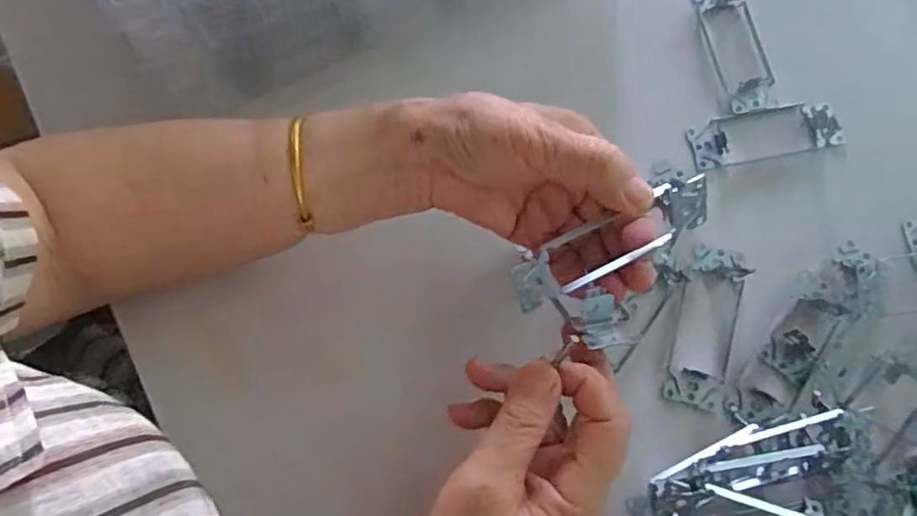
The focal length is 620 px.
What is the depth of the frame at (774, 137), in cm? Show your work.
Edges: (690, 148), (838, 119)
Actual size ≈ 10.4 cm
Apparent size = √((838 − 690)² + (148 − 119)²) = 151 px
Depth = focal length × actual size / apparent size = 620 × 10.4 / 151 = 42.7 cm
